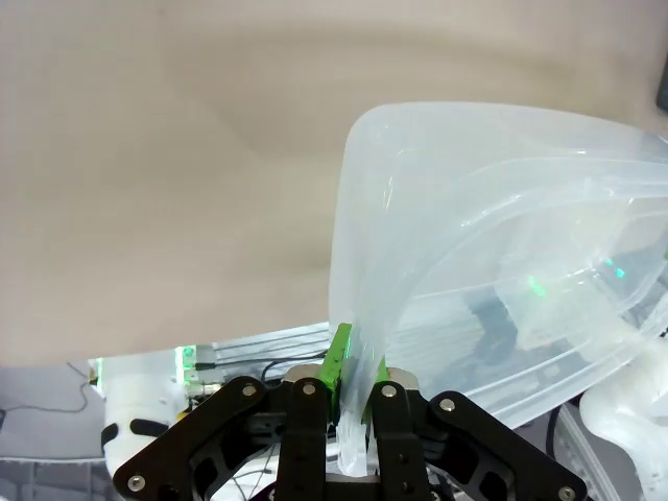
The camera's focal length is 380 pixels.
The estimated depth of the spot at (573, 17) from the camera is 250 mm.
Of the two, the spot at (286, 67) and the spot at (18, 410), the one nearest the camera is the spot at (286, 67).
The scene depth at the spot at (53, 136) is 212 mm.
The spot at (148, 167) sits 259 mm from the camera.
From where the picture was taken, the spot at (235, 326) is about 395 mm away.
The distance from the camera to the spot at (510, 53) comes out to 268 mm.
